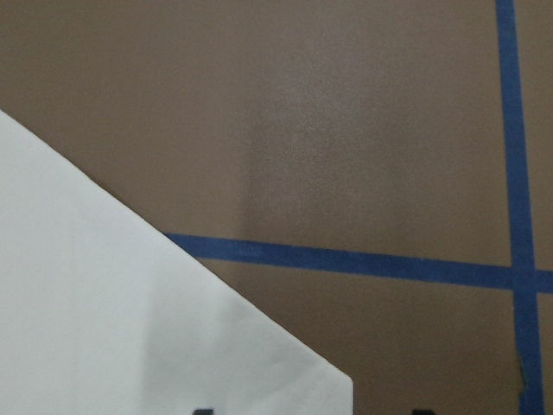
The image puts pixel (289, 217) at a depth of 186 mm.
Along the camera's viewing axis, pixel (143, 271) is 179 mm out.
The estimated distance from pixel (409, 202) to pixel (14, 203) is 188 mm.
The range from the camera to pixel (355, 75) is 208 mm.
